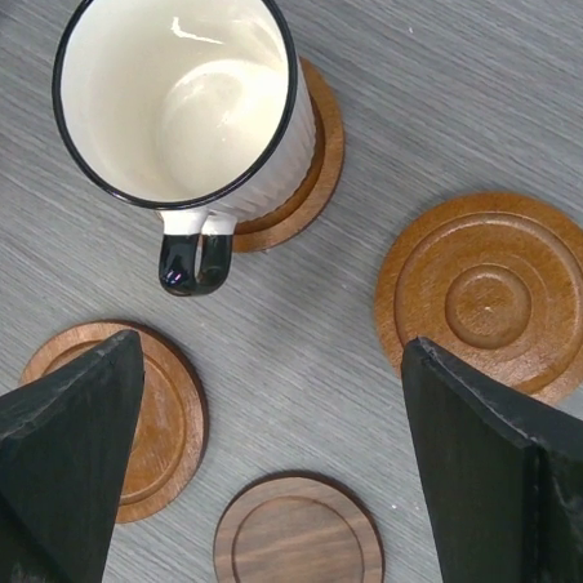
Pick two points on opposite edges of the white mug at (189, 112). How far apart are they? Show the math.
Real size ≈ 8.4 cm
Edges: (92, 181), (292, 41)
Size in the image = √((292 - 92)² + (181 - 41)²) = 244 px
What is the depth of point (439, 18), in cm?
27.8
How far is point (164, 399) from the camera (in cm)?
29.4
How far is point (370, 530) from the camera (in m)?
0.281
